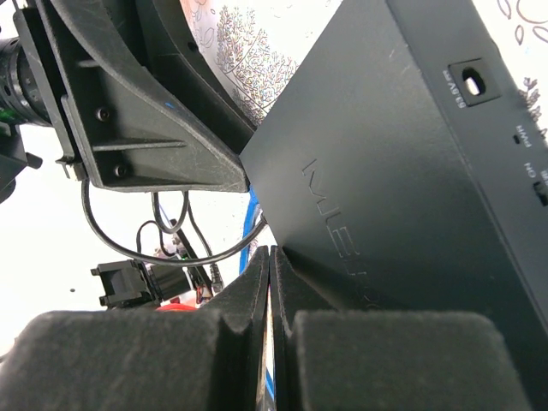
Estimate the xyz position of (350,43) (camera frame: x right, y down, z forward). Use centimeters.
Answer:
(1.6, -3.5, 7.1)

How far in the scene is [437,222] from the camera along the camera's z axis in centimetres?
6.6

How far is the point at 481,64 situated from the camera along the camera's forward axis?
2.56 inches

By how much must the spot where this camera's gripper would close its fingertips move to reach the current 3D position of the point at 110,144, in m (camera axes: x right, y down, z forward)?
(-0.078, -0.051, 0.013)

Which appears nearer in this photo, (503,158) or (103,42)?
(503,158)

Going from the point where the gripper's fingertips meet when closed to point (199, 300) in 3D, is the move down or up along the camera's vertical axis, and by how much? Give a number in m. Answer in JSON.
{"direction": "down", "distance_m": 0.117}

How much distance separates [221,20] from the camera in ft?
0.577

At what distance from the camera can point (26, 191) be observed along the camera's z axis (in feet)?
2.058

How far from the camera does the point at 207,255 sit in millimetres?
412

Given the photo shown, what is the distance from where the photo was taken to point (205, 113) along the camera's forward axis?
0.567 ft

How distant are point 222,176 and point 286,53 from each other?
6.0 centimetres

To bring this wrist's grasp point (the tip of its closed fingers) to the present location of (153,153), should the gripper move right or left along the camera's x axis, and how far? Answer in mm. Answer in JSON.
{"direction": "left", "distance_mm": 59}

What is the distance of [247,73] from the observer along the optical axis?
0.170 metres

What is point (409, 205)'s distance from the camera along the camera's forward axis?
0.233 feet

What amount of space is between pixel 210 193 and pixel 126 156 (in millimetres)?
138

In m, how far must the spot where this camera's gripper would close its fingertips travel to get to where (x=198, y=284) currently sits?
0.377

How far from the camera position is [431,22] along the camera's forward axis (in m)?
0.063

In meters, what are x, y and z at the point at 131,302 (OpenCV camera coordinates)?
(-0.196, 0.128, 0.460)

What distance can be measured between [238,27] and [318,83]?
102mm

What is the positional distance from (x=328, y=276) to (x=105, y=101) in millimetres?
133

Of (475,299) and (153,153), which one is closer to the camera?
(475,299)

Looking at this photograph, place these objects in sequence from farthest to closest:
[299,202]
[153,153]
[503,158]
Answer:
[153,153], [299,202], [503,158]

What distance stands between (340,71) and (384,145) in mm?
20

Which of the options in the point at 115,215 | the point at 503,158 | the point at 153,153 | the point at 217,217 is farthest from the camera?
the point at 115,215

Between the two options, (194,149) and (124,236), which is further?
(124,236)

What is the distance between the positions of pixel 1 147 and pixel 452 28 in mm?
258

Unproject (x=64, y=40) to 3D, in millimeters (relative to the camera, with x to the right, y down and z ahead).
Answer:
(-89, -71, 141)
